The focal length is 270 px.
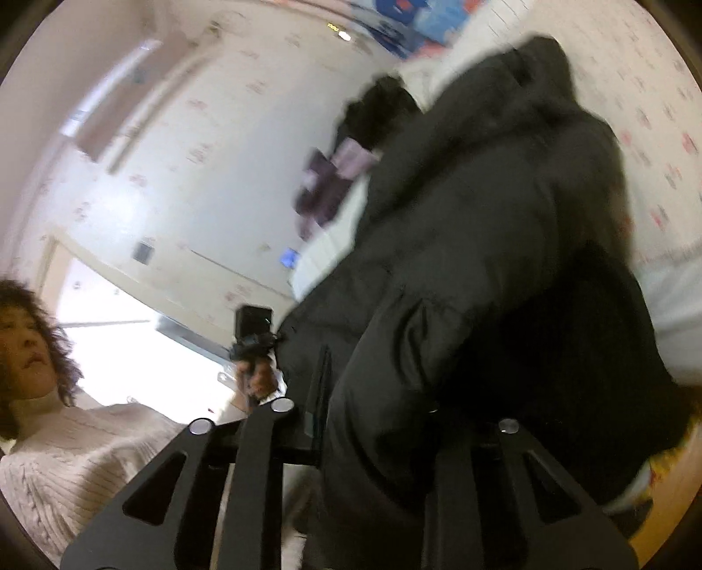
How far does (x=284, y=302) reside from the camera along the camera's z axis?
120.8cm

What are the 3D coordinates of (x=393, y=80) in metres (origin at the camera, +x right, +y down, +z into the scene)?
(0.186, -0.860, 0.881)

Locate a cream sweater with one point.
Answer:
(79, 443)

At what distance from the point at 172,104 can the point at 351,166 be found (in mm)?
1203

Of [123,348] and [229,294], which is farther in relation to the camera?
[123,348]

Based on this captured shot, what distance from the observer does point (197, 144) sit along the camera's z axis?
1.10m

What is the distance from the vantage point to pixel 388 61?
1094 mm

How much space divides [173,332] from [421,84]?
14.624ft

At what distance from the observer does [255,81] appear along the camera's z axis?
3.892ft

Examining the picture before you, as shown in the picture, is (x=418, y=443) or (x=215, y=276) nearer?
(x=418, y=443)

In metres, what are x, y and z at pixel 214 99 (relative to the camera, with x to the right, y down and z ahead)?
(-0.761, -1.061, 1.124)

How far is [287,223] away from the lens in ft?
4.04

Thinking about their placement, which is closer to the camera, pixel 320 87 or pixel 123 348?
pixel 320 87

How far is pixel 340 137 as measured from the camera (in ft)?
3.64

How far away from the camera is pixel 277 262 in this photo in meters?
1.22

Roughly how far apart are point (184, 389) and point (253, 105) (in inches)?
147.96

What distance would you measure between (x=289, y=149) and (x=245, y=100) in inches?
17.65

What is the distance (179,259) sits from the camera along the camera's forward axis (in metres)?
1.08
